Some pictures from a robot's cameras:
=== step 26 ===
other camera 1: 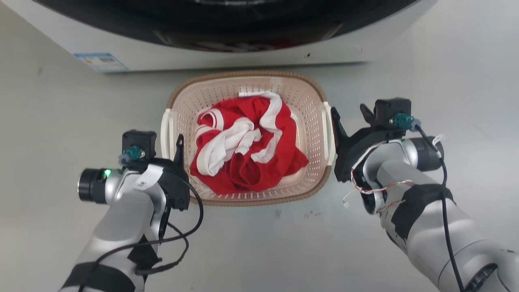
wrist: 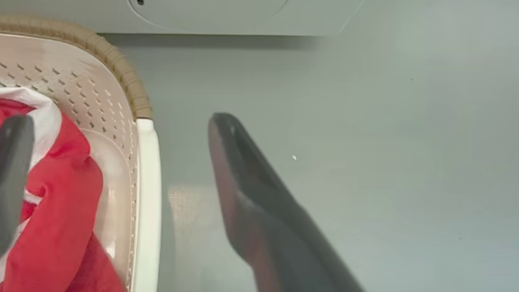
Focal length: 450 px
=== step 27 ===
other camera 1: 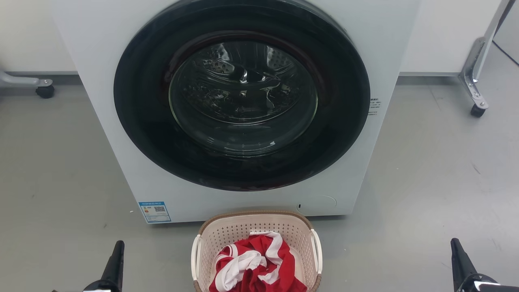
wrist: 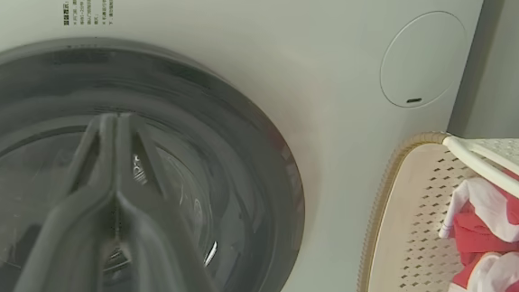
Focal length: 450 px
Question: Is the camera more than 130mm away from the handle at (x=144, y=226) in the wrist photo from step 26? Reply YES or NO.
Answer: YES

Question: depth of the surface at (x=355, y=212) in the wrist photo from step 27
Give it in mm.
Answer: 603mm

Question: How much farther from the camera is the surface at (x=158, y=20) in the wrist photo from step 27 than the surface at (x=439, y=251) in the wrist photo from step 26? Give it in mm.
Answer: 59mm

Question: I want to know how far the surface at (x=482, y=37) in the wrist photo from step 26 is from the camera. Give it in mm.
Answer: 393mm

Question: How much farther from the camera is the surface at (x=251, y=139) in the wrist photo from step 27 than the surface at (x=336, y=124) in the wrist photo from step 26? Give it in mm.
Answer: 102mm

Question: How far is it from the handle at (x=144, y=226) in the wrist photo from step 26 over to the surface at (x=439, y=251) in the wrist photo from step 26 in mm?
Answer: 235mm

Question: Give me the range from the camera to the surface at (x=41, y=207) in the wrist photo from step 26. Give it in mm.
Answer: 255mm

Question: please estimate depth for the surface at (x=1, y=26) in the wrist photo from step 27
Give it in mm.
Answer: 355mm

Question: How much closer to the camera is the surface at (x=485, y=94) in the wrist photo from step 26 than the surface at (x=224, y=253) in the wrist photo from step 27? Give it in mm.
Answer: 162mm

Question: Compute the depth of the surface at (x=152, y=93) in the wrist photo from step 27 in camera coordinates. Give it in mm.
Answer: 417mm

